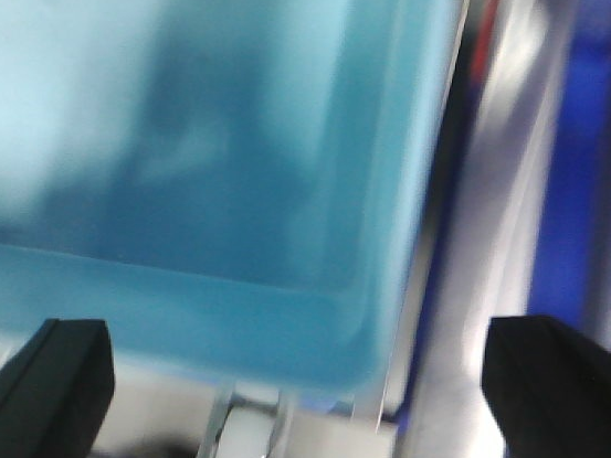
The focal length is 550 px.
Prompt: distance camera the spot at (x=263, y=409)
(1) 255mm
(2) 133mm
(3) 937mm
(4) 489mm
Response: (1) 255mm

Prompt: the camera and the spot at (x=7, y=86) less than 500mm apart?
(1) No
(2) Yes
Response: (2) Yes

Prompt: When you look at this photo, can you tell me which of the two, the spot at (x=270, y=339) or the spot at (x=509, y=238), is positioned farther away from the camera that took it?
(1) the spot at (x=270, y=339)
(2) the spot at (x=509, y=238)
Response: (2) the spot at (x=509, y=238)

Prompt: What's the as-the-crow-flies distance from the spot at (x=141, y=0) to the spot at (x=263, y=409)?
(1) 383mm
(2) 194mm
Response: (2) 194mm

